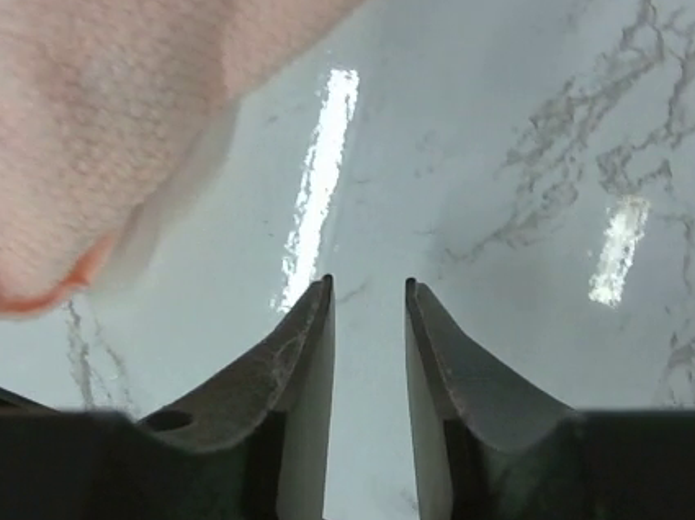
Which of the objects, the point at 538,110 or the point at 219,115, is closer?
the point at 538,110

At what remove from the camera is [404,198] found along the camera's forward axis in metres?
0.196

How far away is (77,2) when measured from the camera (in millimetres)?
168

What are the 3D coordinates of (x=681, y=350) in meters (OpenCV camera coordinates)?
(0.096, 0.026, 0.182)

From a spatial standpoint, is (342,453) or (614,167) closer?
(614,167)

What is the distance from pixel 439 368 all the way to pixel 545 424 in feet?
0.087

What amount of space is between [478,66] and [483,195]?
0.038 meters

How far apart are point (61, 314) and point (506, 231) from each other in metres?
0.162

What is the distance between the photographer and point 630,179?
177mm

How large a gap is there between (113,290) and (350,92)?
0.110 m

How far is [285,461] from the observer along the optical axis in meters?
0.087

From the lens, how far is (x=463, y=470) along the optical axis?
71 mm

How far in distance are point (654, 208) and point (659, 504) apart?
164 millimetres

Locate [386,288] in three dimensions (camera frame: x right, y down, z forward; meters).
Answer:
(0.013, 0.009, 0.203)

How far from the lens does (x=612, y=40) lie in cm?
17.2

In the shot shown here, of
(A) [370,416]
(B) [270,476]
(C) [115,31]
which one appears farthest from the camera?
(A) [370,416]

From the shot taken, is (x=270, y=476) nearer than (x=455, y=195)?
Yes

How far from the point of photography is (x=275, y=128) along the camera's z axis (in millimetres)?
204

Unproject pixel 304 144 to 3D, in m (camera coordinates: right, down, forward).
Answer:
(-0.013, -0.037, 0.202)

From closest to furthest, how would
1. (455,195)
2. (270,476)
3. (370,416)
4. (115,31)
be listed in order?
(270,476)
(115,31)
(455,195)
(370,416)

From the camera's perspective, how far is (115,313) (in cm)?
23.3

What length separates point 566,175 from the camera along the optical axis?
18.2 centimetres

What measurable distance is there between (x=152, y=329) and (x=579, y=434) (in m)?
0.208
